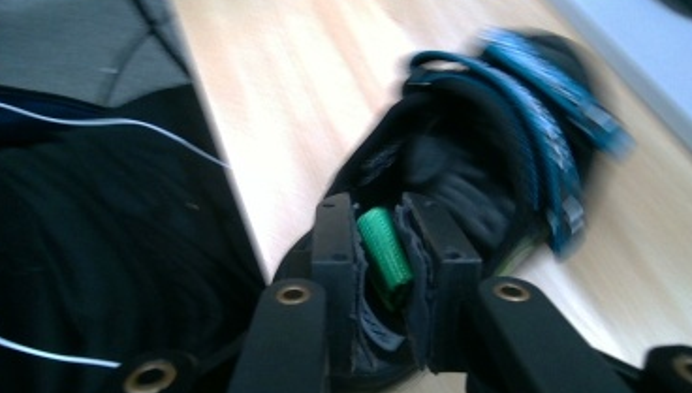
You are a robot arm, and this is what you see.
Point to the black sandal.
(471,181)
